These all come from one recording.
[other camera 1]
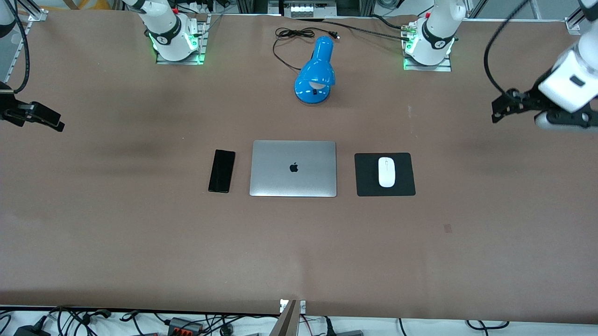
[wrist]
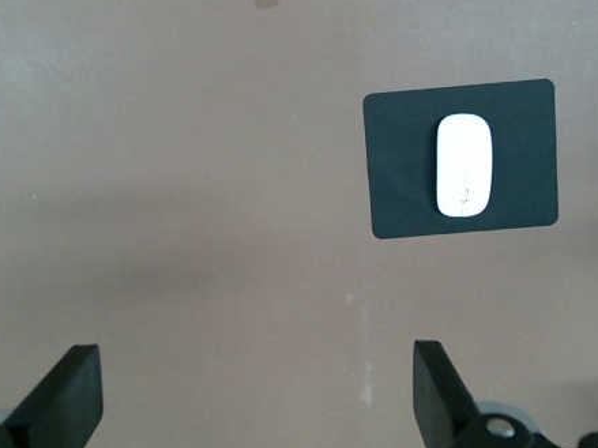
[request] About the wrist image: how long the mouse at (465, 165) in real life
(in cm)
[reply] Best guess, 11.3 centimeters.
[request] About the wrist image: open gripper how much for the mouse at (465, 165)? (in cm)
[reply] About 6.1 centimeters, judging by the image.
